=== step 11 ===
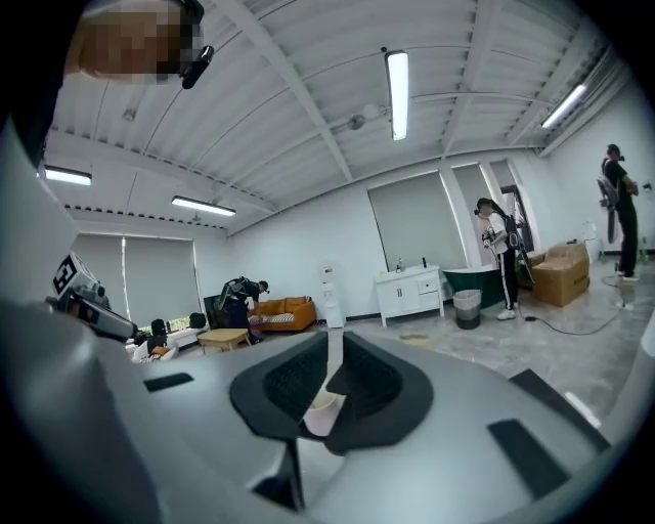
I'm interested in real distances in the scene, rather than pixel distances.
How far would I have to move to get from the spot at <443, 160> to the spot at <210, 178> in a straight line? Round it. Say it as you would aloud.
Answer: Four hundred thirty-five centimetres.
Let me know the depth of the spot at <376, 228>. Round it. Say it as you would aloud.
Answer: Two hundred ninety-one centimetres.
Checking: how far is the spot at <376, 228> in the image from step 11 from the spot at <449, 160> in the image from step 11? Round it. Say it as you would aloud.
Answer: Two hundred nineteen centimetres.
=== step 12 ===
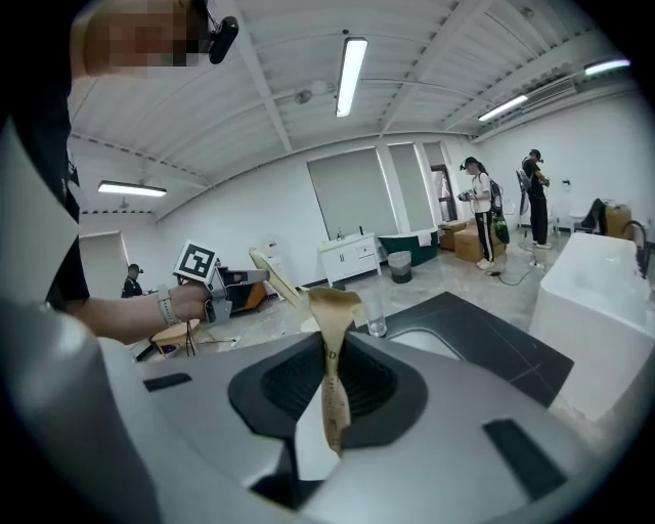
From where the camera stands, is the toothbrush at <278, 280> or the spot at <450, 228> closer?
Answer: The toothbrush at <278, 280>.
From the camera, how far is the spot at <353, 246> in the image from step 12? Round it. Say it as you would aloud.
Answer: Two hundred sixty-seven centimetres.
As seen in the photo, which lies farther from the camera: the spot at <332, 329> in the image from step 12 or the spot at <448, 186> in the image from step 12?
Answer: The spot at <448, 186> in the image from step 12.
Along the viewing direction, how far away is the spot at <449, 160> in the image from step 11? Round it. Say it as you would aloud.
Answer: Two hundred forty centimetres.
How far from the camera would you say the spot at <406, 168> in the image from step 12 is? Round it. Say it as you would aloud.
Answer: Three hundred one centimetres.
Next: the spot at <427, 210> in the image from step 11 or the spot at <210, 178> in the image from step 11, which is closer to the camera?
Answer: The spot at <210, 178> in the image from step 11.
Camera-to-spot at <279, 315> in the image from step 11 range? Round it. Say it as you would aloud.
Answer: Two hundred ninety-four centimetres.
